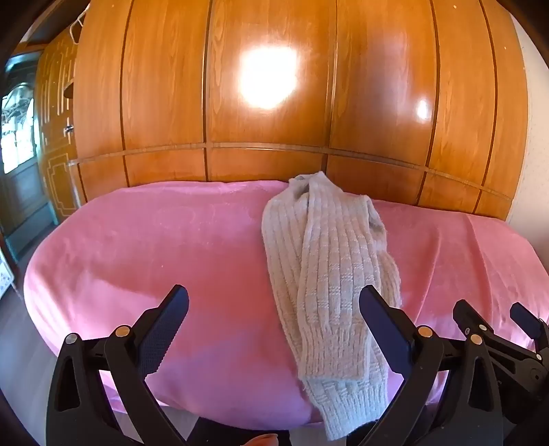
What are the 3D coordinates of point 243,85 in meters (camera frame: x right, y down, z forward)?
(-0.091, -0.453, 0.550)

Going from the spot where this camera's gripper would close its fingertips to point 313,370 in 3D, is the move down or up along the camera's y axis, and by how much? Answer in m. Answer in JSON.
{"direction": "down", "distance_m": 0.115}

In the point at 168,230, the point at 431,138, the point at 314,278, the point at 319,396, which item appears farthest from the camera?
the point at 431,138

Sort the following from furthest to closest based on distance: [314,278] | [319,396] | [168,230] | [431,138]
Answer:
[431,138]
[168,230]
[314,278]
[319,396]

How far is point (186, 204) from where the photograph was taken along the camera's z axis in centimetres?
50.6

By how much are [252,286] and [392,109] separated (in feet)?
2.340

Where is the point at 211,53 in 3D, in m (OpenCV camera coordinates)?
(-0.195, -0.565, 0.479)

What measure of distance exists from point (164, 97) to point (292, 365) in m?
0.793

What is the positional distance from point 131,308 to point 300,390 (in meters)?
0.263

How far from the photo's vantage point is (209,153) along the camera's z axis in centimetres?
66.7

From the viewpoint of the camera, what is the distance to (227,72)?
52.4 cm

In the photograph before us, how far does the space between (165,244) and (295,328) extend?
0.302 meters

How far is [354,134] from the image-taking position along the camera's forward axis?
2.024 feet

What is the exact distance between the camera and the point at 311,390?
7.08 inches

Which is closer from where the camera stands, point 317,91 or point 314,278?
point 314,278

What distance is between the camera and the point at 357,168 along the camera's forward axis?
678 mm

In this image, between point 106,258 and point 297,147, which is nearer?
point 106,258

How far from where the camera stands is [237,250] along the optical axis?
394mm

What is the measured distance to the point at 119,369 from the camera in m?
0.043

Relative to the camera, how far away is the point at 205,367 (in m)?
0.207

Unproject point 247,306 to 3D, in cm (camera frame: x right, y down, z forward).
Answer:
(-3.6, 11.2, 29.1)

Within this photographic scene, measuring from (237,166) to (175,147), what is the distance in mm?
239

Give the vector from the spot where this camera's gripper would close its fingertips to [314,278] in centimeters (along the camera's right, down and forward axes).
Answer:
(6.0, 3.4, 15.6)

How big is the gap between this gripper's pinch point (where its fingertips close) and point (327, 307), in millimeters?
145

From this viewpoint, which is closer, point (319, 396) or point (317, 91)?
point (319, 396)

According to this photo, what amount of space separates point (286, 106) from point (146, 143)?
0.513 metres

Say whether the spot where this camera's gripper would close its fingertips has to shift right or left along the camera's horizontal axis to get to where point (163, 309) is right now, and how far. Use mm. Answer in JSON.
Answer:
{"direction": "left", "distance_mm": 50}
